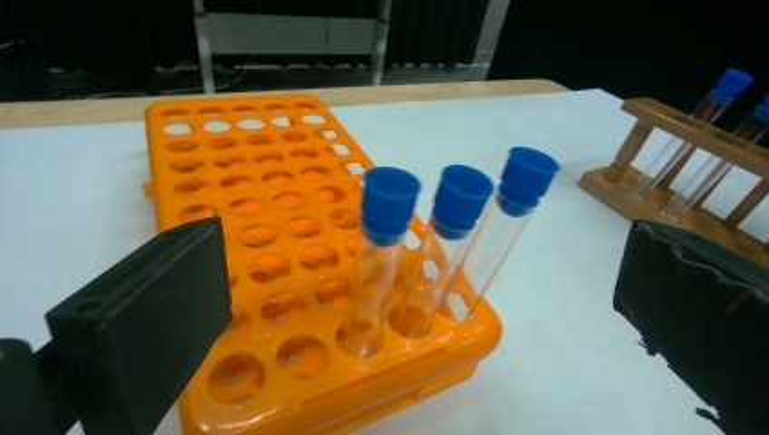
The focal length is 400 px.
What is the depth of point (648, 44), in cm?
104.1
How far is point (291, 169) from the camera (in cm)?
23.2
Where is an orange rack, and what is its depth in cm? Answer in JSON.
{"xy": [260, 164], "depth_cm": 23.2}
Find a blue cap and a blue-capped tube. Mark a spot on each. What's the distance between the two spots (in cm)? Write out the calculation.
Blue cap: pixel (390, 187), depth ≈ 11.2 cm
Blue-capped tube: pixel (465, 187), depth ≈ 11.7 cm
Difference in the image plane ≈ 2.2 cm
Depth difference = 11.7 − 11.2 = 0.5 cm
Straight-line distance = √(difference in the image plane² + depth difference²) = √(2.2² + 0.5²) = 2.3 cm
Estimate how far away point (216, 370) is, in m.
0.13
